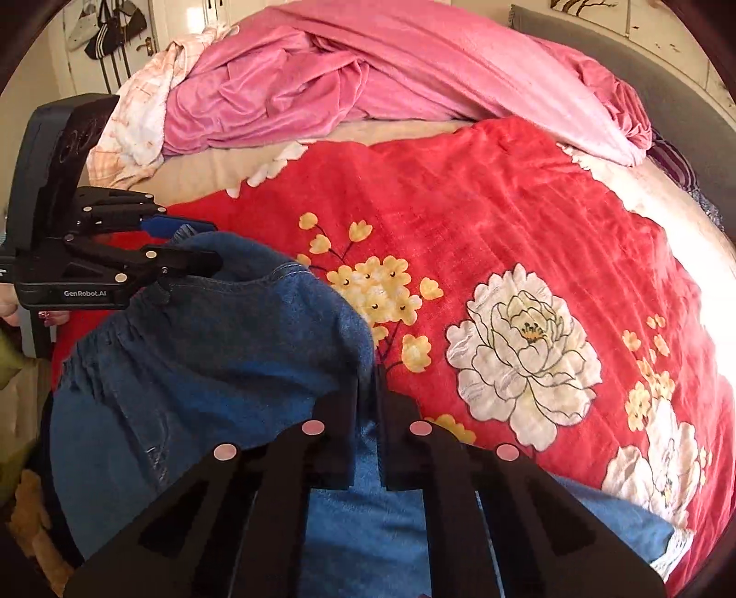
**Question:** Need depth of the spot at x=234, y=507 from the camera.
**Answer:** Depth: 2.0 inches.

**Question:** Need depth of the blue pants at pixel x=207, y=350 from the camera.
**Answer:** Depth: 5.7 inches.

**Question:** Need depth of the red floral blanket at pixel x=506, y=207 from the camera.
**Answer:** Depth: 9.7 inches.

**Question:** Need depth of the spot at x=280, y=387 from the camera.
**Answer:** Depth: 5.3 inches.

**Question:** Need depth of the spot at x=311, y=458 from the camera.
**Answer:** Depth: 2.7 inches.

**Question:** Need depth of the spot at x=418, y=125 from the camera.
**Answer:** Depth: 16.0 inches.

